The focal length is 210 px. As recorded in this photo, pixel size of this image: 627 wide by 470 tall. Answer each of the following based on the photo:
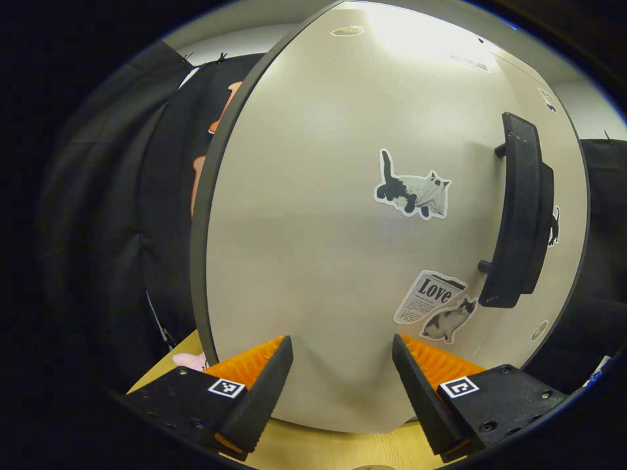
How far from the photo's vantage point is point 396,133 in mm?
128

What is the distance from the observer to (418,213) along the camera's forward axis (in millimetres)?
130

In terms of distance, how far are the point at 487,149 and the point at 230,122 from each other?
219 millimetres

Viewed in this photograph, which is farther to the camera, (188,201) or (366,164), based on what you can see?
(188,201)

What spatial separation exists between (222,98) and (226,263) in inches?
32.40

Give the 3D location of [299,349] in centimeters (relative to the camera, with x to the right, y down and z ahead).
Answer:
(-1.6, 11.5, 16.1)

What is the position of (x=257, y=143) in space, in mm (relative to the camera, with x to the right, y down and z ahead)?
(-48, -82, 149)

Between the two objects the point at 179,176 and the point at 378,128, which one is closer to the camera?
the point at 378,128

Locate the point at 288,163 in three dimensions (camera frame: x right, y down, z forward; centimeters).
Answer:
(-2.0, -5.9, 14.6)

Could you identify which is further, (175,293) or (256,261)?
(175,293)

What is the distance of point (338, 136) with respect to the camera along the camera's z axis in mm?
137

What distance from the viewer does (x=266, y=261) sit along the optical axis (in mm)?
156

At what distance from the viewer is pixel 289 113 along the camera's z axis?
142 millimetres

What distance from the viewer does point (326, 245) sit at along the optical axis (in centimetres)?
14.6

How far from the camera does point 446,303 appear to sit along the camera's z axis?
13.2 centimetres

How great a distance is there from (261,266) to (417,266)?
117 millimetres

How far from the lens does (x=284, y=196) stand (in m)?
0.148

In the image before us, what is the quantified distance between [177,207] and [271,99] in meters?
0.660

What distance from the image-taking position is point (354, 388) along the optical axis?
0.521 feet

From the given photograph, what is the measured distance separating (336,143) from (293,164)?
0.036 m
